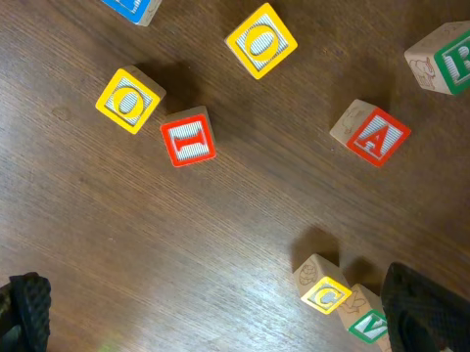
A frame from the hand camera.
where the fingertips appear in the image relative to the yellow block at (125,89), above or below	Below
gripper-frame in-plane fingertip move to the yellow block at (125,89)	Left 4.8 centimeters, up 3.5 centimeters
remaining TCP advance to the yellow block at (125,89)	12.5 centimeters
